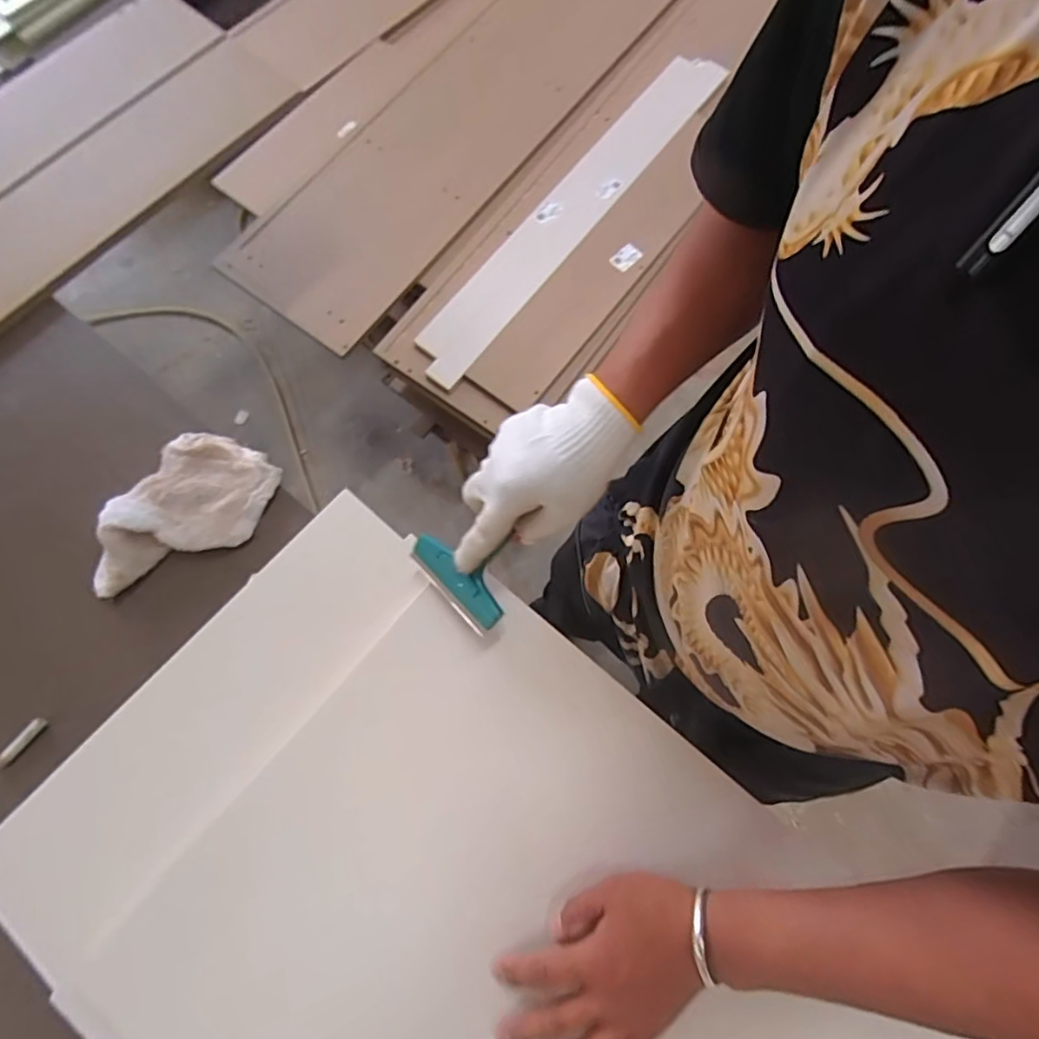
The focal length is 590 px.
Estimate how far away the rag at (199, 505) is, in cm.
71.5
